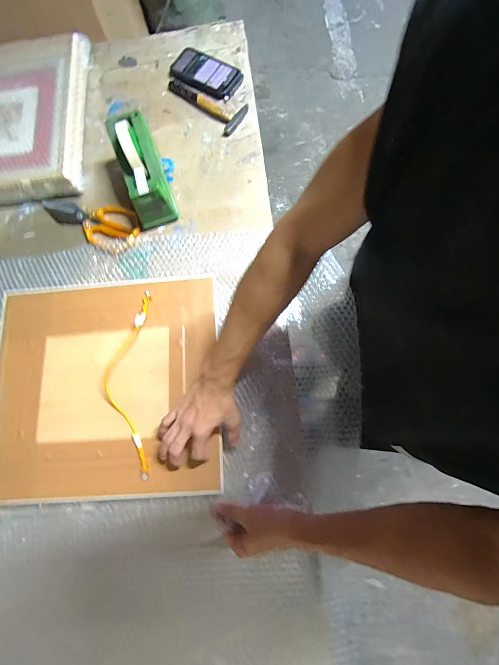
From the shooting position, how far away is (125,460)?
484 millimetres

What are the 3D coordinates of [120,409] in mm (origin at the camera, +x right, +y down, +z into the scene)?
(-213, 128, 491)

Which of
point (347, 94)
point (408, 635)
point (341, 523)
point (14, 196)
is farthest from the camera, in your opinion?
point (347, 94)

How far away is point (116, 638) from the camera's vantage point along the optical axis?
45.8cm

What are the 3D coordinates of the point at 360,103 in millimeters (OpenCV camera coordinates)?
(623, -1284, 1660)

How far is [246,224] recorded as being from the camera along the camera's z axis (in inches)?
23.77

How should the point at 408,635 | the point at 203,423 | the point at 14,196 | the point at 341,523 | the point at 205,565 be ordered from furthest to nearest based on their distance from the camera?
the point at 408,635, the point at 14,196, the point at 205,565, the point at 203,423, the point at 341,523

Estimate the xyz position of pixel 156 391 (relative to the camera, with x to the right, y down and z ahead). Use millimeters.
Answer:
(-159, 101, 504)

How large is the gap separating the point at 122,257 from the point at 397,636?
159.0cm

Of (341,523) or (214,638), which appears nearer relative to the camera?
(341,523)

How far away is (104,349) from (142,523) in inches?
11.65

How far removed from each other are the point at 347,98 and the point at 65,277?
6.104 ft

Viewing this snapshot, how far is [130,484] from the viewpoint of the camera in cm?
47.4

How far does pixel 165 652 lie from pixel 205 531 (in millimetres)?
186

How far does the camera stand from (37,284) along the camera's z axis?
61.3cm

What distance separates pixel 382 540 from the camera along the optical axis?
322 mm

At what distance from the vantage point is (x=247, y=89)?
682 millimetres

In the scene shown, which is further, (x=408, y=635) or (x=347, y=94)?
(x=347, y=94)

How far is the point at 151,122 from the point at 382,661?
6.074 feet

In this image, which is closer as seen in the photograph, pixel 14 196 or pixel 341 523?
pixel 341 523

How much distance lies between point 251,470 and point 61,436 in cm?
32.3

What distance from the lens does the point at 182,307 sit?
535 millimetres

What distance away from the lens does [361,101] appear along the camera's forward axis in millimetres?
1661
